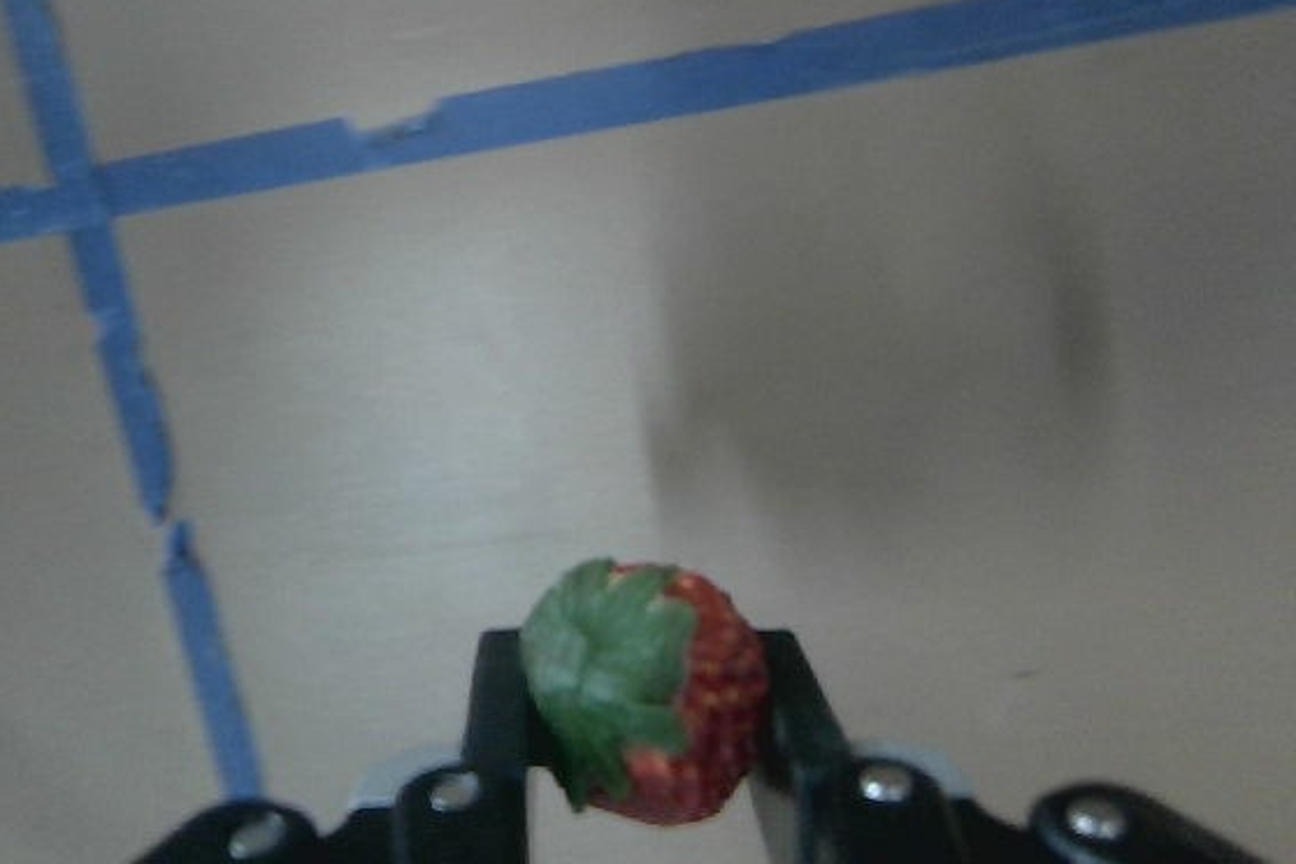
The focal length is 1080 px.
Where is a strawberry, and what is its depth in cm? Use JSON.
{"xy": [649, 679], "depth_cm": 13.5}
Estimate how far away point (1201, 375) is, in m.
0.169
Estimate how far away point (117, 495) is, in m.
0.210
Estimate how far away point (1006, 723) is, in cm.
18.6
